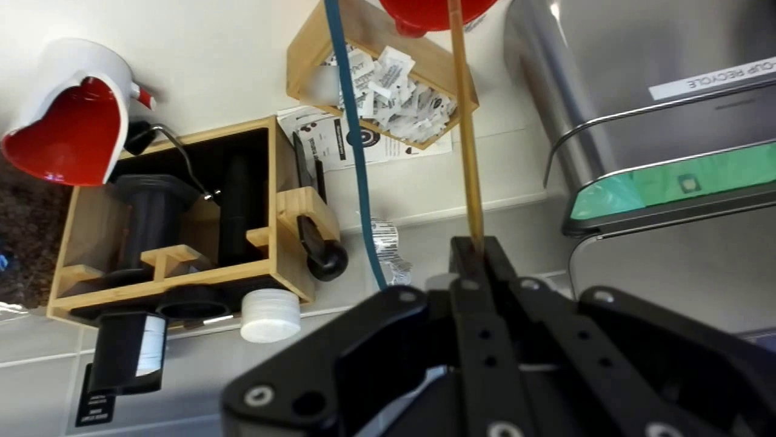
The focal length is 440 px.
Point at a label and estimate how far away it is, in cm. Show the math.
Location: (95, 405)
Opposite edges: (80, 394), (114, 401)
Apparent size = √((114 − 80)² + (401 − 394)²) = 35 px
True size ≈ 4.6 cm
Distance = focal length × true size / apparent size = 440 × 4.6 / 35 = 57.8 cm
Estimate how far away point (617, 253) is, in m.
0.471
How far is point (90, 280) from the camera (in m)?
0.508
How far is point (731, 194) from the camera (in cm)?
40.8
